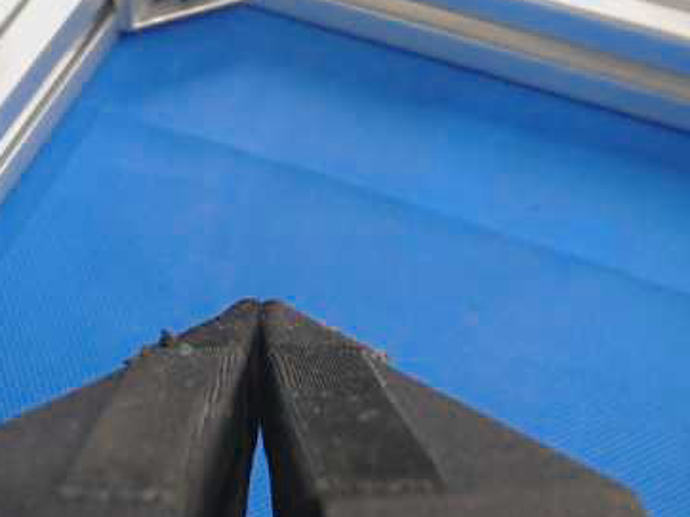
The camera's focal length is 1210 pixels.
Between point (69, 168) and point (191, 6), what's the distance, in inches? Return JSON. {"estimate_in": 2.5}
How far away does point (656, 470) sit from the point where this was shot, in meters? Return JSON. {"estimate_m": 0.255}
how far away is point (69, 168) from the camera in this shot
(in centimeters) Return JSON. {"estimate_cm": 29.2}
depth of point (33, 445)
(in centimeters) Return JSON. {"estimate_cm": 8.7}
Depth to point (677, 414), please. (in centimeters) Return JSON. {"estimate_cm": 26.4}
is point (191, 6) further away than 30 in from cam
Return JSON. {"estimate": false}
